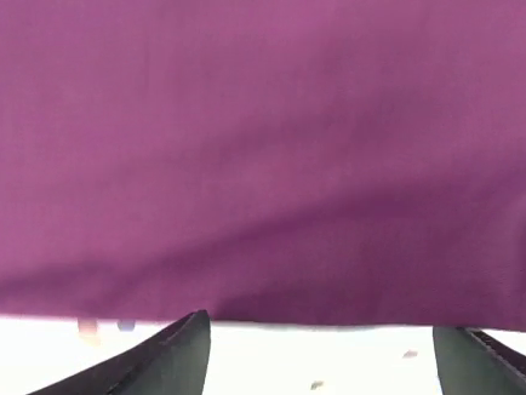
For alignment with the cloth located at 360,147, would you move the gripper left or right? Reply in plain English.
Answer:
Right, judging by the image.
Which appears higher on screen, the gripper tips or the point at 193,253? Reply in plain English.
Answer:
In the picture, the point at 193,253 appears higher than the gripper tips.
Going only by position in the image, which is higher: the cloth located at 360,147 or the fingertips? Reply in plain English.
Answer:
The cloth located at 360,147 is higher in the image.
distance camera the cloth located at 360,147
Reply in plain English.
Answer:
I'd say 158 millimeters.
